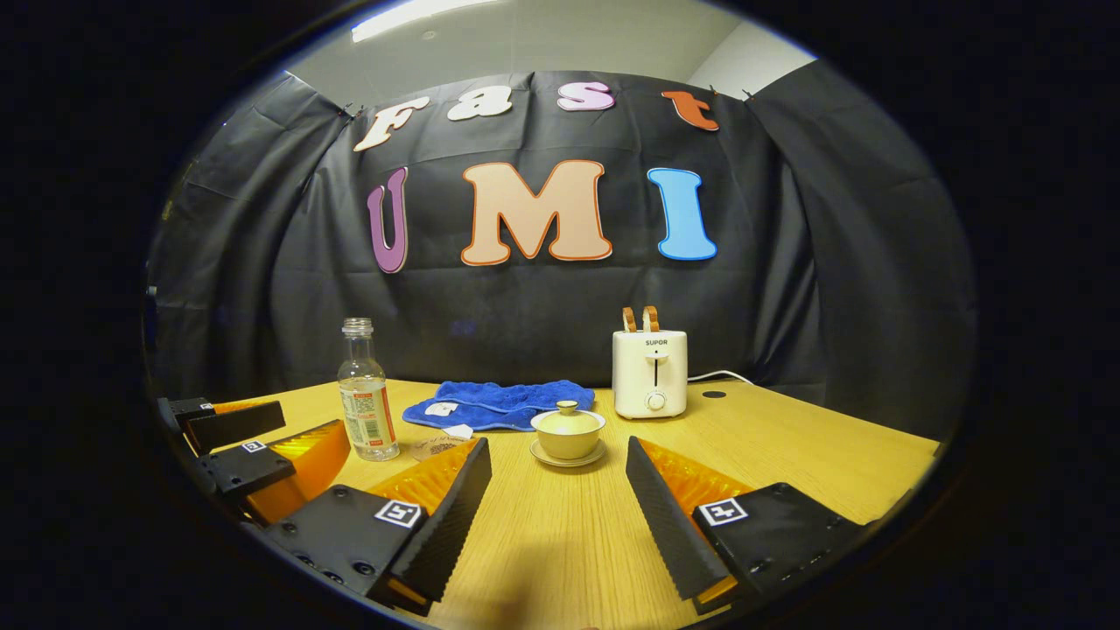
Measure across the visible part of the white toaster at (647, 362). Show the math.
True size ≈ 13.2 cm
Edge pixels: (612, 362), (687, 362)
Size in pixels = 687 - 612 = 75 px
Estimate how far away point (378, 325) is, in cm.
70.0
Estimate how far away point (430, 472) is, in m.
0.101
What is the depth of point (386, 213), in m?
0.616
